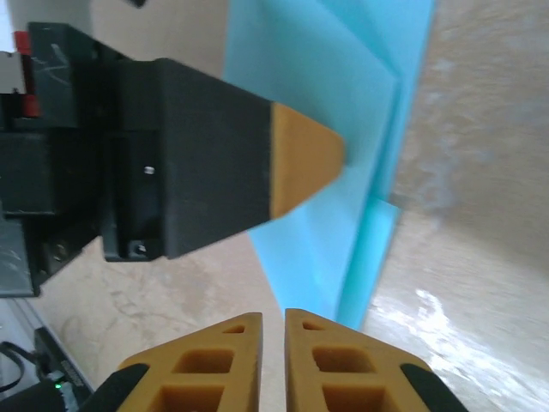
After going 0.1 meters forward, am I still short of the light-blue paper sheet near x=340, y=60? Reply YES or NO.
NO
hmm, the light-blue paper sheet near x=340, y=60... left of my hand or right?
Right
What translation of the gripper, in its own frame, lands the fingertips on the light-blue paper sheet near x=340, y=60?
0.025 meters to the right, 0.063 meters up, 0.076 meters forward
